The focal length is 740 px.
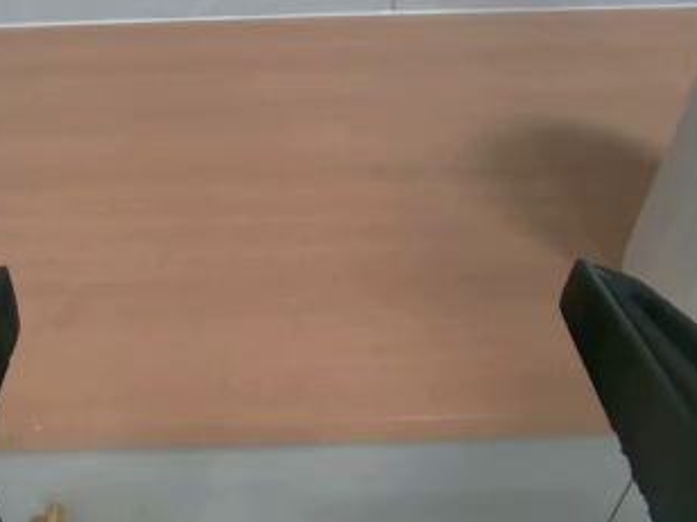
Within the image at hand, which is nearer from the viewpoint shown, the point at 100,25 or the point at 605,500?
the point at 605,500

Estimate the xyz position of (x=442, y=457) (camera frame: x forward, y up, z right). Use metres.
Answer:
(0.404, -0.107, 0.050)

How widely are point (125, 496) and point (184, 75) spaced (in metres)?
0.43

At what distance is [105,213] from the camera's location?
20.57 inches

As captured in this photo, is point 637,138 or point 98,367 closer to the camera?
point 98,367

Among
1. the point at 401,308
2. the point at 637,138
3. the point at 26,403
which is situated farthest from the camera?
the point at 637,138

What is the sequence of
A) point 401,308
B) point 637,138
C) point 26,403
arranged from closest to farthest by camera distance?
1. point 26,403
2. point 401,308
3. point 637,138

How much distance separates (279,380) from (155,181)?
22.2cm

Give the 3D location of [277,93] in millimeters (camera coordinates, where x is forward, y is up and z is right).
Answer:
(680, 150, -67)

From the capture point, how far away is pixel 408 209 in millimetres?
551

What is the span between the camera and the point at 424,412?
40.5 cm

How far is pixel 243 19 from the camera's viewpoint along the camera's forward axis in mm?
821

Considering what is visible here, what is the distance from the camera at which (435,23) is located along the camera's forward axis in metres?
0.84

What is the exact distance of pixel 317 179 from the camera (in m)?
0.57

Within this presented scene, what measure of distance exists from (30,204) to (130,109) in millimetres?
154

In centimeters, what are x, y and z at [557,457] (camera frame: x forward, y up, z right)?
(41.8, -10.9, 11.3)

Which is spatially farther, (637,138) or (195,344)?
(637,138)

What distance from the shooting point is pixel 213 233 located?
514 mm

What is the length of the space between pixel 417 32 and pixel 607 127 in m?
0.24

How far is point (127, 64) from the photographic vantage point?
2.355 ft

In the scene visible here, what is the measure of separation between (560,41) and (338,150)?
0.33 meters

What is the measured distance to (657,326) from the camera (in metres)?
0.12

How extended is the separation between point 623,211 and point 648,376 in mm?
488
